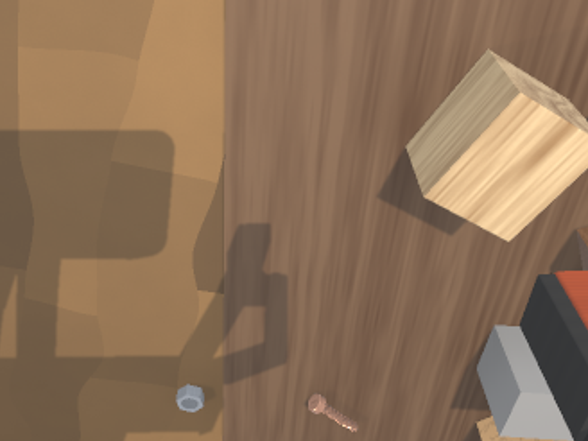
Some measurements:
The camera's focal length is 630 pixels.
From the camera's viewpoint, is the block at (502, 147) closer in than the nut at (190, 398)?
yes
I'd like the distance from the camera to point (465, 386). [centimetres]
approximately 33.9 cm
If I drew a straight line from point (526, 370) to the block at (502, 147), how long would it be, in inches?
approximately 5.0 in
